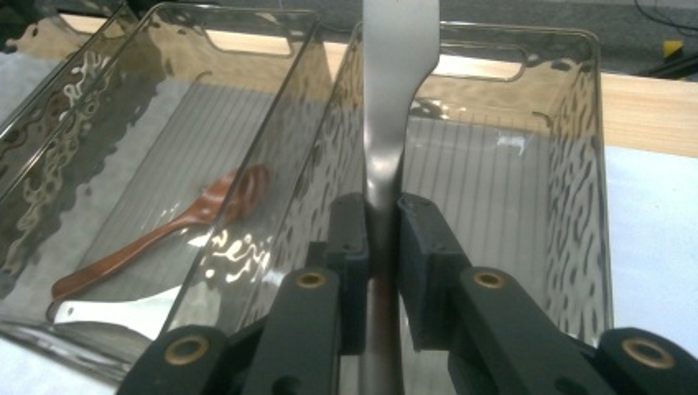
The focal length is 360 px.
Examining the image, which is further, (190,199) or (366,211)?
(190,199)

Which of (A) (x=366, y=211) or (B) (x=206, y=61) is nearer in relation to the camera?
(A) (x=366, y=211)

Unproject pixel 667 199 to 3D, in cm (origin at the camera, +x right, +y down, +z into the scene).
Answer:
(21.5, 0.1, 23.9)

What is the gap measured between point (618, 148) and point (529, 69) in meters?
0.09

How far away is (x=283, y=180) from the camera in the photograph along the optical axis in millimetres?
260

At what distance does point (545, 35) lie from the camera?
9.03 inches

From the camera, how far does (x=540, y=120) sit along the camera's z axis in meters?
0.28

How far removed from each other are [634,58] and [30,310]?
1531mm

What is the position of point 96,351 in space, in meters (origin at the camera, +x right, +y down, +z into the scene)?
(-0.167, 0.102, 0.235)

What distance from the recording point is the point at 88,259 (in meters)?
0.28

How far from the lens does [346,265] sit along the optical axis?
72 millimetres

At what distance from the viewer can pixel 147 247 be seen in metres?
0.27

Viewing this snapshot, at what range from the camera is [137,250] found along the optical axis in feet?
0.89

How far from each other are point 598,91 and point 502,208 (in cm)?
9.2

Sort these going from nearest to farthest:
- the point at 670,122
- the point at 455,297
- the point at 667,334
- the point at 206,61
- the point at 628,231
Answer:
the point at 455,297 < the point at 667,334 < the point at 628,231 < the point at 670,122 < the point at 206,61

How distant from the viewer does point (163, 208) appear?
293 mm

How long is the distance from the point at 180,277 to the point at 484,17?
4.634 feet

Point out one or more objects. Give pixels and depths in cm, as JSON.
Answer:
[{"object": "knife", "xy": [394, 91], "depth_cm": 8.8}]
